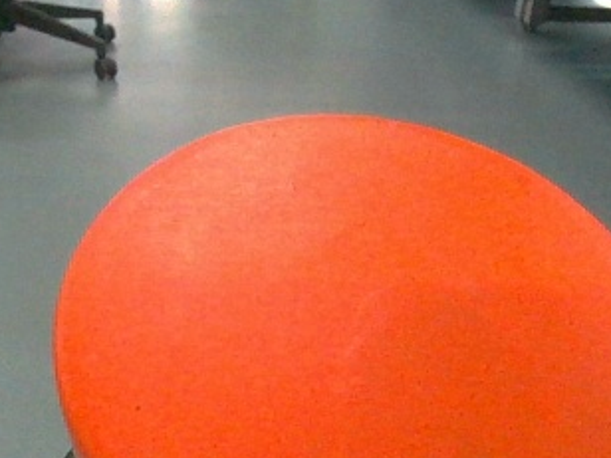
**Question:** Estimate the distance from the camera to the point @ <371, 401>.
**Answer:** That's 2.3 inches.

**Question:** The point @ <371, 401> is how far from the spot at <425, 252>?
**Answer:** My estimate is 0.5 inches.

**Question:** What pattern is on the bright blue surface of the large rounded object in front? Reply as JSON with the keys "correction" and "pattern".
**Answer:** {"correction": "The large rounded object is orange-red, not blue.", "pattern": "none, it looks plain"}

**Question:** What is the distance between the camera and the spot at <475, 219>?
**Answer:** Roughly 2.6 inches.

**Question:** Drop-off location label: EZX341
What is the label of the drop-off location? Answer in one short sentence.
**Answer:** The drop-off location label is EZX341.

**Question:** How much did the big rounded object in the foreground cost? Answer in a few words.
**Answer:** Can't tell from the photo.

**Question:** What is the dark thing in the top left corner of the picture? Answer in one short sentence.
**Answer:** It looks like part of a wheeled chair base with casters.

